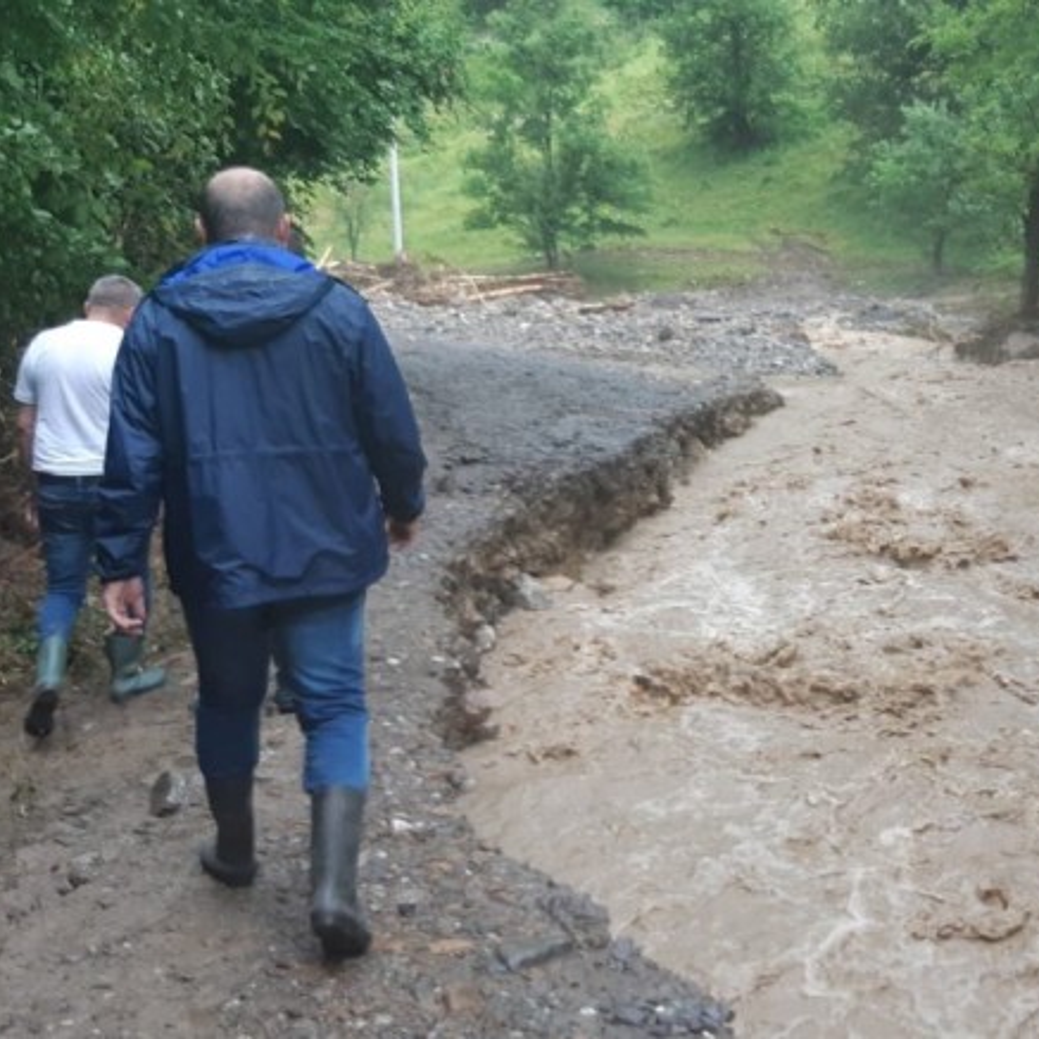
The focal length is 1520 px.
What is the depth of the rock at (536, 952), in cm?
435.2
